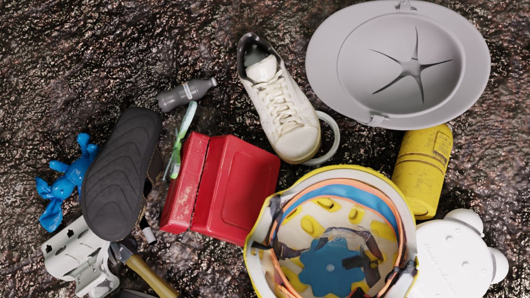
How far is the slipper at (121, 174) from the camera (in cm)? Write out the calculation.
Edges: (149, 109), (96, 235)
Real size across the view ≈ 23.1 cm
Size in the image = √((149 - 96)² + (235 - 109)²) = 137 px
Focal length ≈ 480 px
Depth = focal length × real size / size in the image = 480 × 23.1 / 137 = 80.9 cm
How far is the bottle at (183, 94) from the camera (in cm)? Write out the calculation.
Edges: (158, 105), (216, 80)
Real size across the view ≈ 11.2 cm
Size in the image = √((216 - 158)² + (105 - 80)²) = 63 px
Depth = focal length × real size / size in the image = 480 × 11.2 / 63 = 85.3 cm
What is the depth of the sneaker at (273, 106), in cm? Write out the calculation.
Edges: (246, 33), (308, 159)
Real size across the view ≈ 22.6 cm
Size in the image = √((308 - 246)² + (159 - 33)²) = 140 px
Depth = focal length × real size / size in the image = 480 × 22.6 / 140 = 77.5 cm
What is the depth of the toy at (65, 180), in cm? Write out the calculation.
Edges: (89, 137), (39, 218)
Real size across the view ≈ 17.0 cm
Size in the image = √((89 - 39)² + (218 - 137)²) = 95 px
Depth = focal length × real size / size in the image = 480 × 17.0 / 95 = 85.9 cm
